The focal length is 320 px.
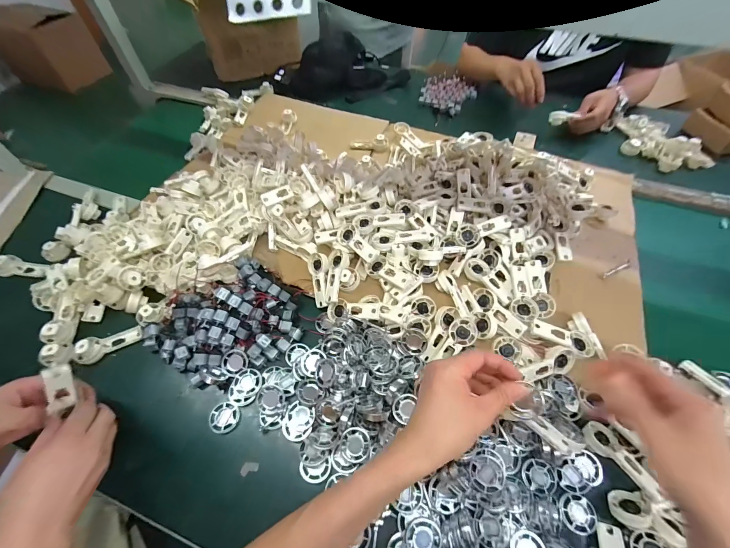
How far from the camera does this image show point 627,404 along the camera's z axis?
0.300 m

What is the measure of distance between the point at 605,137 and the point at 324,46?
0.823 metres

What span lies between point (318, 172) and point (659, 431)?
1.953 ft

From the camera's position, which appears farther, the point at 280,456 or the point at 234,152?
the point at 234,152

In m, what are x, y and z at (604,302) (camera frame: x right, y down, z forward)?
(0.409, 0.048, 0.540)

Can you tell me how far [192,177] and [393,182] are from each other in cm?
44.2

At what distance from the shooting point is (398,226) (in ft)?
1.874

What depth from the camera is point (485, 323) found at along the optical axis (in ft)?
1.567

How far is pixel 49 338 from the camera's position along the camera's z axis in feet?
1.644

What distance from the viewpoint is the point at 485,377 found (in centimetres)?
37.1

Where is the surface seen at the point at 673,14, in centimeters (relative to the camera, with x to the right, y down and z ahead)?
(166.8, -140.0, 170.8)

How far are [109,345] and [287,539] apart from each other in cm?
42.9

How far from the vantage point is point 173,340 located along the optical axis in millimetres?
488

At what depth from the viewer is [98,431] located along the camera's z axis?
35.9 centimetres

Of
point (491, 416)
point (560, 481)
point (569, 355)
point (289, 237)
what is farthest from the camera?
point (289, 237)

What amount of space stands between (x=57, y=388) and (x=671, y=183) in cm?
120.0

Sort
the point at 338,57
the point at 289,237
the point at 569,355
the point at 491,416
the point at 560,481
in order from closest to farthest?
the point at 491,416 → the point at 560,481 → the point at 569,355 → the point at 289,237 → the point at 338,57

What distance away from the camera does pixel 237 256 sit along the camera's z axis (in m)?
0.561

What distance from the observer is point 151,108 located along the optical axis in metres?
1.144

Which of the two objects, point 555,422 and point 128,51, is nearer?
point 555,422

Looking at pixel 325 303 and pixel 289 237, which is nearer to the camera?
pixel 325 303

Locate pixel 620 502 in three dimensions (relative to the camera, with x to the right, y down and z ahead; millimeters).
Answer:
(307, 274, 380)

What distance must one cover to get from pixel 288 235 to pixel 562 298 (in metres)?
0.512
